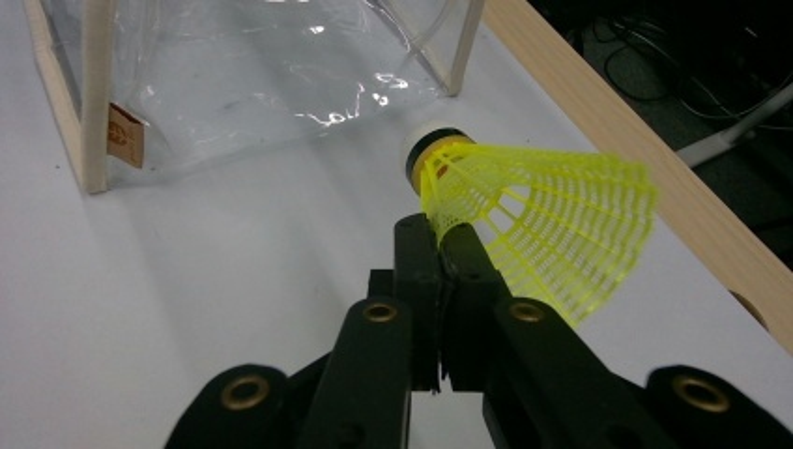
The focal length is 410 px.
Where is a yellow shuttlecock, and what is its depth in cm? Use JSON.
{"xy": [554, 204], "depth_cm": 12.7}
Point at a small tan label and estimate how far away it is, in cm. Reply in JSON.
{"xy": [124, 126], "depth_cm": 19.3}
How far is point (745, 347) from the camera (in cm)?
24.6
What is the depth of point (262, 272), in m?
0.216
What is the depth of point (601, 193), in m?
0.112
